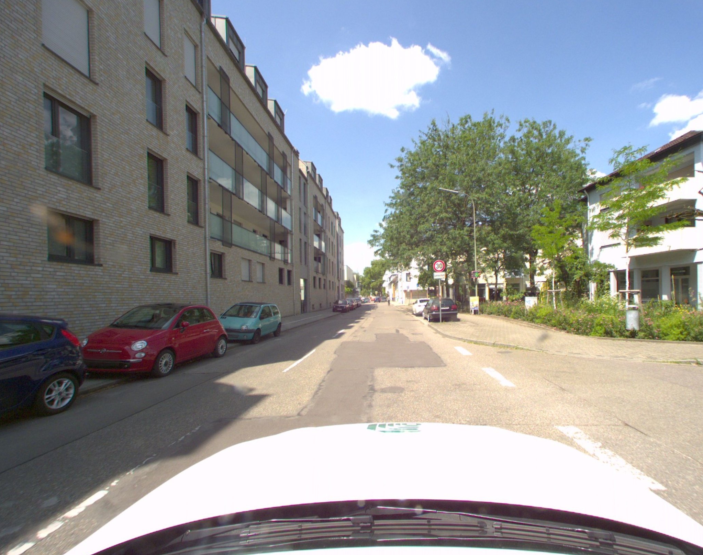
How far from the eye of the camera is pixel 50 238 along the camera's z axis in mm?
9023

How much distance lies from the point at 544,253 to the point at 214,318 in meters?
18.0

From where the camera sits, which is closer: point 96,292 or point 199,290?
point 96,292

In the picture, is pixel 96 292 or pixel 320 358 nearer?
pixel 320 358

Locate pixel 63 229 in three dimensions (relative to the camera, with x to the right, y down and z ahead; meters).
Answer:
(-7.36, -1.18, 9.66)

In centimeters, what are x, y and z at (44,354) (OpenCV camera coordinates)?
(-415, 106, 505)

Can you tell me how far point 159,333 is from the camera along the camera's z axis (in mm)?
7521

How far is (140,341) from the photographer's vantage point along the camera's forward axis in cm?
724

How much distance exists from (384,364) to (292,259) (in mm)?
22344

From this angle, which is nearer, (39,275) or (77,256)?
(39,275)

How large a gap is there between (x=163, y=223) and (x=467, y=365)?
11.6m

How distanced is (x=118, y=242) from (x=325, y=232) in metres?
32.6

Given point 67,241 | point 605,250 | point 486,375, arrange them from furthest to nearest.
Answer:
point 605,250
point 67,241
point 486,375

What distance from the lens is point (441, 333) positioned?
1315 centimetres

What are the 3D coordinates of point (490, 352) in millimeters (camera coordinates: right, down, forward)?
(3717, 1962, 8363)

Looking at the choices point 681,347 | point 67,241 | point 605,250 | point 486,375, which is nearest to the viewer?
point 486,375

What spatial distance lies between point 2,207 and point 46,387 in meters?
5.14

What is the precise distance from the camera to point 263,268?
22.6 meters

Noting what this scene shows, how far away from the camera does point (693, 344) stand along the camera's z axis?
7.82 metres

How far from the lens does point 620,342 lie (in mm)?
8722

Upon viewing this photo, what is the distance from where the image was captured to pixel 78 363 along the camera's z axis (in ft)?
18.2

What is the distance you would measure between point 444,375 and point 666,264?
71.2ft

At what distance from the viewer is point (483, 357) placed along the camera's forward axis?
7777 mm
